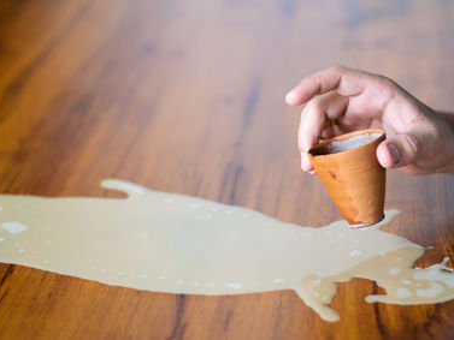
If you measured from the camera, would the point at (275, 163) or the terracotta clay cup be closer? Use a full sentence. Of the point at (275, 163) and the terracotta clay cup, the shallower in depth is the terracotta clay cup.
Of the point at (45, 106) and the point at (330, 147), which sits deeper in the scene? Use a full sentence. Checking the point at (45, 106) against the point at (330, 147), the farther from the camera turns out to be the point at (45, 106).
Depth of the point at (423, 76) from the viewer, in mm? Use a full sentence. Seen from the camera, the point at (423, 76) lies at a depth of 1136 mm.
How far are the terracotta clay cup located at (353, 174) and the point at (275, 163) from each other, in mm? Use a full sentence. The segment joining the terracotta clay cup located at (353, 174) and the point at (275, 163) has a length of 194 mm.
